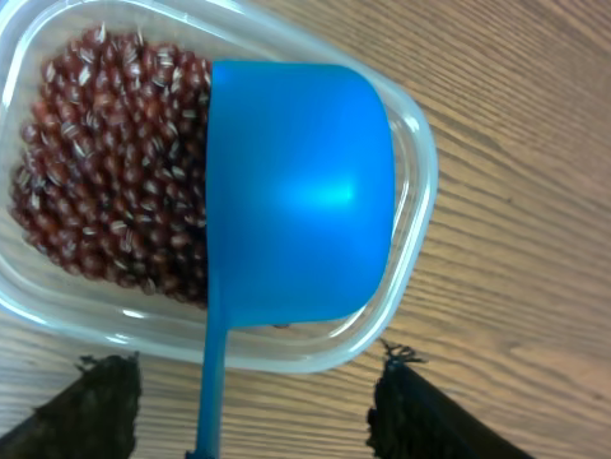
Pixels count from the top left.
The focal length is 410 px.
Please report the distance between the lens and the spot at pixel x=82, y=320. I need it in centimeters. 12.4 cm
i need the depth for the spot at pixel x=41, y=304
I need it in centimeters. 12.0 cm
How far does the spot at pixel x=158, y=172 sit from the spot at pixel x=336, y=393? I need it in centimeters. 17.8 cm
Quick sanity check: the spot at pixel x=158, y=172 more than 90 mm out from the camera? Yes
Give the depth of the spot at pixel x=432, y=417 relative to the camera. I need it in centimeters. 7.0 cm
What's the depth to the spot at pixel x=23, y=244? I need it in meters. 0.134 m
